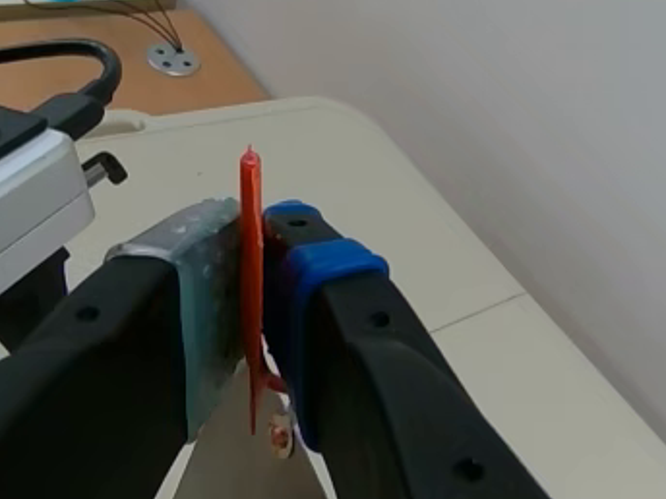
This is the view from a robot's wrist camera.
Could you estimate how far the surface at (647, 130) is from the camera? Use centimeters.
65.1 centimeters
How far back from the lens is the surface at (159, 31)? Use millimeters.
1095 millimeters
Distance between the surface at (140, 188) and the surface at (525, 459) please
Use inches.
13.2 inches
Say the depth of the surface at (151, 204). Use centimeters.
56.0 centimeters
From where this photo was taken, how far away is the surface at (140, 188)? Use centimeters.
56.7 centimeters
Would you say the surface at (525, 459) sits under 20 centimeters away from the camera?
no
